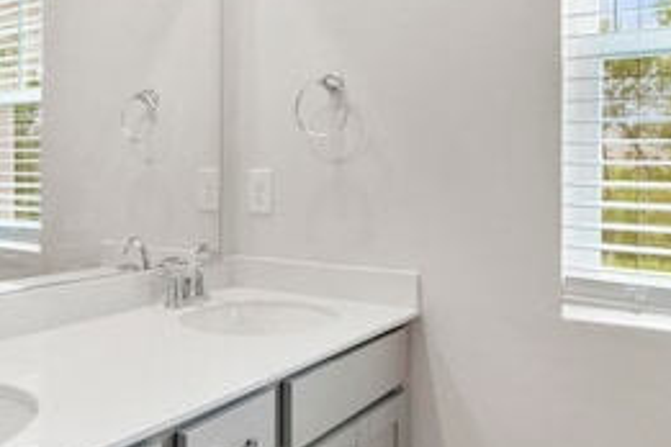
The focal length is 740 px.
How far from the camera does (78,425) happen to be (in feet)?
3.38

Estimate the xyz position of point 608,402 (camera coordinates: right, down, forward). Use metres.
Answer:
(0.57, 0.38, 1.73)

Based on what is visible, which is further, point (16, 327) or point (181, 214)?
point (181, 214)

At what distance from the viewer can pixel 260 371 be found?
1.35 meters

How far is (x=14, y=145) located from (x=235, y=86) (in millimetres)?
767

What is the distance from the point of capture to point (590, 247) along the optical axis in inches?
70.5

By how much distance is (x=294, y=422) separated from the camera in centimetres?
144

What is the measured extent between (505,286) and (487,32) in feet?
1.97

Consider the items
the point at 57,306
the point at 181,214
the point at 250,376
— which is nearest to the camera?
the point at 250,376

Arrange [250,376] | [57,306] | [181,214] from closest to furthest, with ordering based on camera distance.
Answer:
[250,376] < [57,306] < [181,214]

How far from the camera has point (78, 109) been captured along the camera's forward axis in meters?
1.74

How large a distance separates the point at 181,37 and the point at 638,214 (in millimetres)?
1232

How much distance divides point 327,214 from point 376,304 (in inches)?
10.8

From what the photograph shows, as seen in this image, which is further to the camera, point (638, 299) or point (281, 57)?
point (281, 57)

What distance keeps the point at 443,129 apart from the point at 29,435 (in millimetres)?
1232

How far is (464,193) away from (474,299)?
254mm

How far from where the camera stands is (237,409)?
1.28 meters

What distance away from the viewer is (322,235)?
6.72ft

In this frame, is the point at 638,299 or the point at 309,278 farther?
the point at 309,278

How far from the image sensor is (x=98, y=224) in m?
1.82

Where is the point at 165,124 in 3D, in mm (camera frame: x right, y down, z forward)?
(-475, -274, 1988)

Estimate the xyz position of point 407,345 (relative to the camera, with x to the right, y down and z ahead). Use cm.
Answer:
(17, 30, 193)

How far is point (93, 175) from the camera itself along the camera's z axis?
180 cm
